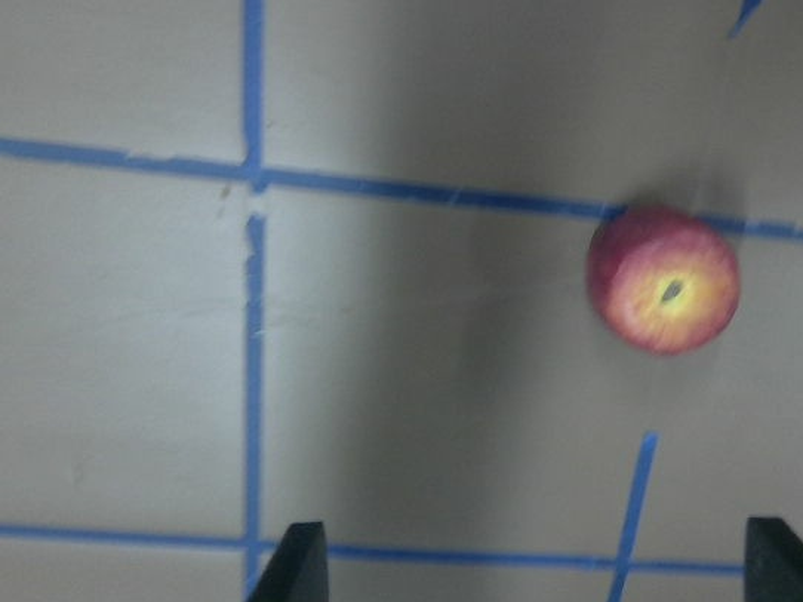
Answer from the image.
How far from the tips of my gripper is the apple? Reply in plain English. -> Estimated at 244 millimetres.
